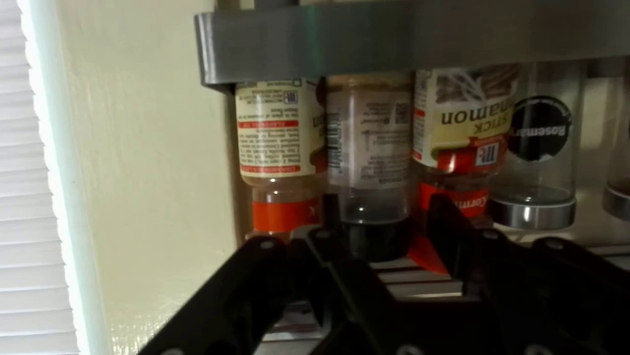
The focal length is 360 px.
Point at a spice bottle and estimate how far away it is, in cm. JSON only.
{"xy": [278, 105], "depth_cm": 16.9}
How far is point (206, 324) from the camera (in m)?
0.084
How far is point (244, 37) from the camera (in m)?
0.128
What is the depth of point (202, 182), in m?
0.196
